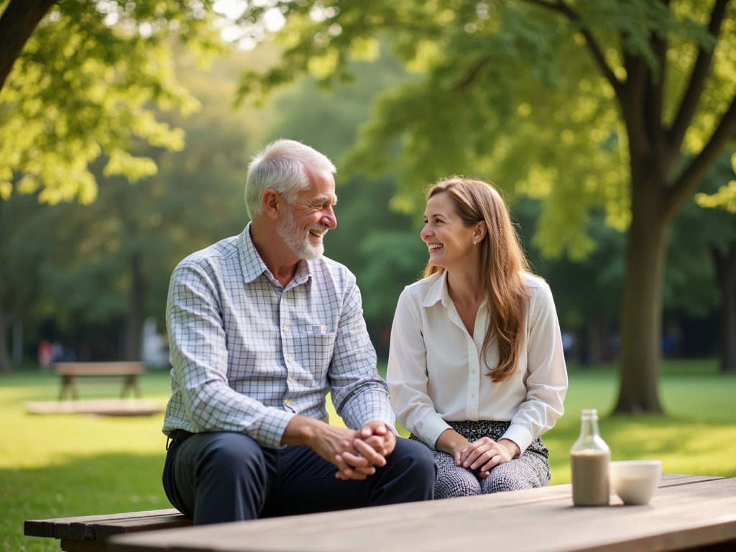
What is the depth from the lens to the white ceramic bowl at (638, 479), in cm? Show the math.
Edges: (609, 476), (661, 476)
Real span across the line of sight ~ 16.6 cm
Span in pixels = 661 - 609 = 52 px
Focal length ~ 950 px
Distance from the camera = focal length * real span / span in pixels = 950 * 16.6 / 52 = 303.3 cm
